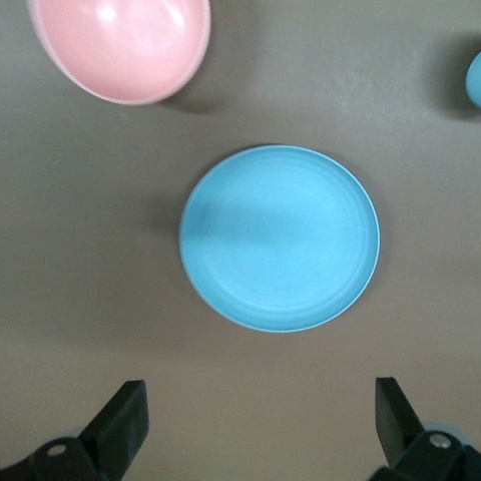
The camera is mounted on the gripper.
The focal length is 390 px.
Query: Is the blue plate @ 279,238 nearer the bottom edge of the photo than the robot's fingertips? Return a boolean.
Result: false
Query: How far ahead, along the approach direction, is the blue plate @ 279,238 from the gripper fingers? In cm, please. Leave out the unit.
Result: 25.1
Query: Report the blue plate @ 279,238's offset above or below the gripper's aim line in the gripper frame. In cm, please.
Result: 3.4 up
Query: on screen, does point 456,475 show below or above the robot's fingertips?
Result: below
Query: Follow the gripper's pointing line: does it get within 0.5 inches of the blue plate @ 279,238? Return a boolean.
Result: false
